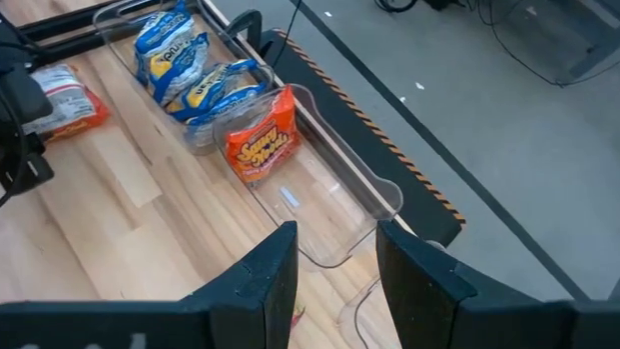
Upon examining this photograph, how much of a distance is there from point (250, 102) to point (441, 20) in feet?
7.175

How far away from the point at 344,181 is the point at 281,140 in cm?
14.4

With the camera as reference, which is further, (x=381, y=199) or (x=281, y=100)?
(x=381, y=199)

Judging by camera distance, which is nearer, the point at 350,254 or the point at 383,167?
the point at 350,254

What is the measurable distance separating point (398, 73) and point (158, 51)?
1.647 m

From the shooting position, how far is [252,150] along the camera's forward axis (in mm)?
458

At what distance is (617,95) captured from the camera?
2274mm

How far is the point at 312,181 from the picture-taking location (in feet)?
1.841

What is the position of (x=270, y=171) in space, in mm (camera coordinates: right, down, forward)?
(-68, -5, 551)

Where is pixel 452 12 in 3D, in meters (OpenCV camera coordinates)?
(0.994, -1.128, 2.262)

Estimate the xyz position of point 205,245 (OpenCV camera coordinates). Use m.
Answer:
(-0.155, 0.104, 0.479)

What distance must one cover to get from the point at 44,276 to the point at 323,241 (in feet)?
1.253

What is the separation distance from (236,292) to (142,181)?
1.644 ft

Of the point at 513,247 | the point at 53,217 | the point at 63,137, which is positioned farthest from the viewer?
the point at 513,247

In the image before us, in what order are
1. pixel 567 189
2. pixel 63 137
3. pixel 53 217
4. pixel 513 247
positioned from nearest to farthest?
pixel 53 217 < pixel 63 137 < pixel 513 247 < pixel 567 189

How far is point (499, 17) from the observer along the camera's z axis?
7.735ft

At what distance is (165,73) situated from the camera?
1.612 feet

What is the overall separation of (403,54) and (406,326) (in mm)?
2120

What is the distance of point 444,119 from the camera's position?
1.833 metres

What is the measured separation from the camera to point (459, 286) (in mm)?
64

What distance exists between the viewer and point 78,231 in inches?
17.71

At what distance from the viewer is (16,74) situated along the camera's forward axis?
0.363 meters
